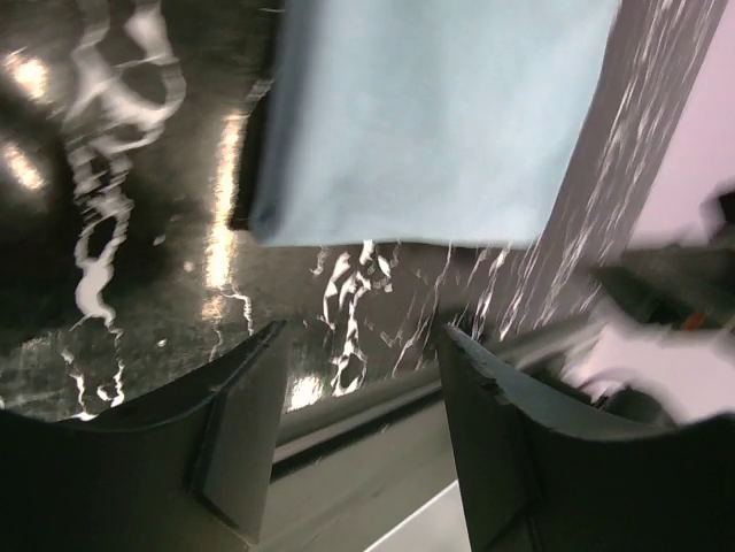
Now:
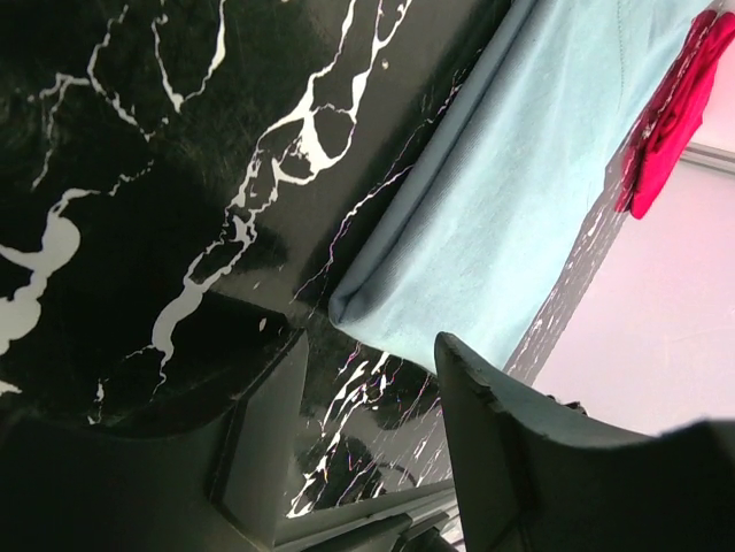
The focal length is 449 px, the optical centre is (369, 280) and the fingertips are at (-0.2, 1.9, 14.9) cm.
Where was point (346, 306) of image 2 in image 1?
[264, 226]
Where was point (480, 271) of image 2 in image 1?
[431, 132]
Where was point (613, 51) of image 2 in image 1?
out of view
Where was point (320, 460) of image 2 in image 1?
[344, 346]
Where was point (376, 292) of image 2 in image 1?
[283, 205]
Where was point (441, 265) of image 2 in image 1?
[374, 143]
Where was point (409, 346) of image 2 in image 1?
[376, 231]
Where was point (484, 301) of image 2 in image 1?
[456, 158]
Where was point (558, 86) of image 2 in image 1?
out of view
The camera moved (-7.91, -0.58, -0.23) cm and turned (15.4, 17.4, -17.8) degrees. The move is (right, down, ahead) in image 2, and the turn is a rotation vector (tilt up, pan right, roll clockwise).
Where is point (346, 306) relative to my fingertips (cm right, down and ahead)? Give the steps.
Match in image 1: (264, 226)
Lens distortion: small
Corrected for the turn = (264, 226) rotated by (-15.4, -17.4, 17.8) degrees = (112, 291)
Parallax in x = 112 - 346 = -234 px
Pixels from centre = 112 - 369 = -257 px
Depth = (focal length * move right - pixels from centre * move ahead) / parallax = (449 * (-7.91) - (-257) * (-0.23)) / (-234) = (-3551.59 - 59.11) / (-234) = -3610.7 / (-234) = 15.4 cm
Right of the camera = (x - centre x) * depth / focal length = (346 - 369) * 15.4 / 449 = -0.8 cm
Down from the camera = (y - centre y) * depth / focal length = (306 - 280) * 15.4 / 449 = 0.9 cm
Offset = (right, down, depth) - fingertips = (-0.8, 0.9, 15.4) - (-0.2, 1.9, 14.9) = (-0.6, -1.0, 0.5) cm
Between the fingers? maybe
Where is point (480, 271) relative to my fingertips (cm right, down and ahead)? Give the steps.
Match in image 1: (431, 132)
Lens distortion: small
Corrected for the turn = (431, 132) rotated by (-15.4, -17.4, 17.8) degrees = (317, 261)
Parallax in x = 317 - 480 = -163 px
Pixels from centre = 317 - 369 = -52 px
Depth = (focal length * move right - pixels from centre * move ahead) / parallax = (449 * (-7.91) - (-52) * (-0.23)) / (-163) = (-3551.59 - 11.96) / (-163) = -3563.55 / (-163) = 21.9 cm
Right of the camera = (x - centre x) * depth / focal length = (480 - 369) * 21.9 / 449 = 5.4 cm
Down from the camera = (y - centre y) * depth / focal length = (271 - 280) * 21.9 / 449 = -0.4 cm
Offset = (right, down, depth) - fingertips = (5.4, -0.4, 21.9) - (-0.2, 1.9, 14.9) = (5.6, -2.3, 7.0) cm
Between the fingers? no
